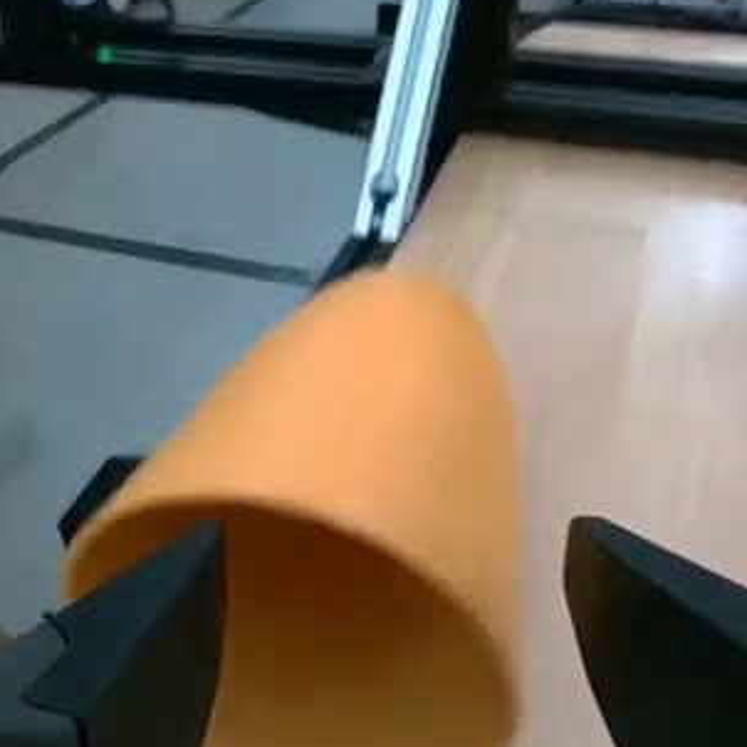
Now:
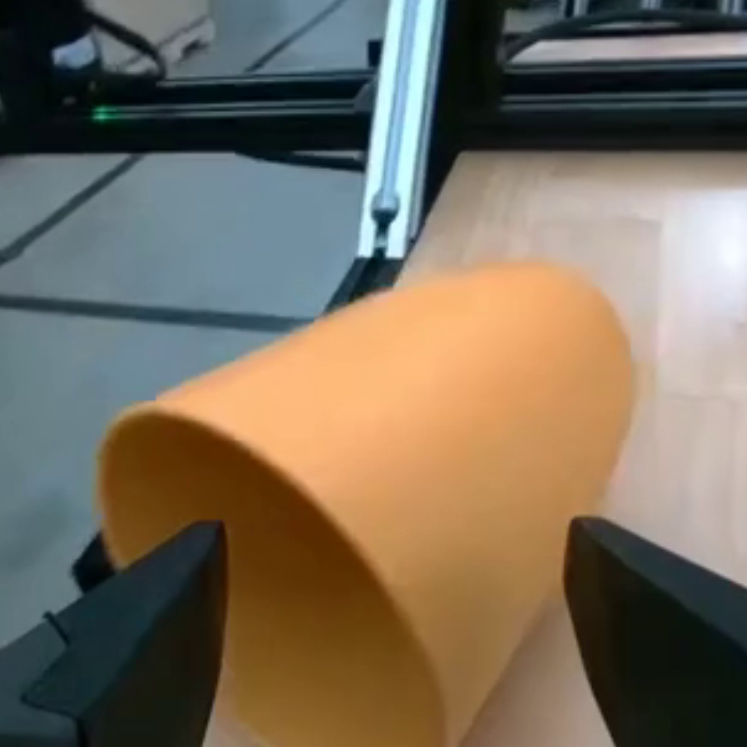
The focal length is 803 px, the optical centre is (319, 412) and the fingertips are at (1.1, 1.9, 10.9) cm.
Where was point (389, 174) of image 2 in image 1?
[391, 155]
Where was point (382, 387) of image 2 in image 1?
[382, 395]
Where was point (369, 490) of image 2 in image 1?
[366, 497]
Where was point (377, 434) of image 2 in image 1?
[376, 441]
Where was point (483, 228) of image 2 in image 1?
[476, 219]
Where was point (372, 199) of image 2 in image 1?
[372, 178]
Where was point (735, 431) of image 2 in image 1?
[692, 449]
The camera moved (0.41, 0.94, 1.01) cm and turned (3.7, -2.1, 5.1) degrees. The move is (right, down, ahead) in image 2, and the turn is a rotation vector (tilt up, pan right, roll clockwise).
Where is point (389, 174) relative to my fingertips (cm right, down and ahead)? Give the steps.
In image 1: (391, 155)
Lens distortion: small
Corrected for the turn = (391, 155) rotated by (-3.7, 2.1, -5.1) degrees = (399, 204)
Parallax in y = 204 - 174 = 30 px
Pixels from centre = 204 - 412 = -208 px
Depth = (focal length * move down - pixels from centre * move ahead) / parallax = (803 * 0.94 - (-208) * 1.01) / 30 = (754.82 - (-210.08)) / 30 = 964.9 / 30 = 32.2 cm
Right of the camera = (x - centre x) * depth / focal length = (389 - 319) * 32.2 / 803 = 2.8 cm
Down from the camera = (y - centre y) * depth / focal length = (174 - 412) * 32.2 / 803 = -9.5 cm
From the fingertips = (right, down, depth) - fingertips = (2.8, -9.5, 32.2) - (1.1, 1.9, 10.9) = (1.7, -11.4, 21.3) cm
Would the fingertips close on that exact spot? no
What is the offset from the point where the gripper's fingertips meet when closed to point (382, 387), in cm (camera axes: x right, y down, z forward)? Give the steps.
In image 1: (382, 395)
Lens distortion: small
Corrected for the turn = (382, 395) rotated by (-3.7, 2.1, -5.1) degrees = (412, 440)
Parallax in y = 440 - 387 = 53 px
Pixels from centre = 440 - 412 = 28 px
Depth = (focal length * move down - pixels from centre * move ahead) / parallax = (803 * 0.94 - 28 * 1.01) / 53 = (754.82 - 28.28) / 53 = 726.54 / 53 = 13.7 cm
Right of the camera = (x - centre x) * depth / focal length = (382 - 319) * 13.7 / 803 = 1.1 cm
Down from the camera = (y - centre y) * depth / focal length = (387 - 412) * 13.7 / 803 = -0.4 cm
From the fingertips = (right, down, depth) - fingertips = (1.1, -0.4, 13.7) - (1.1, 1.9, 10.9) = (0.0, -2.3, 2.8) cm
Would the fingertips close on that exact spot? no
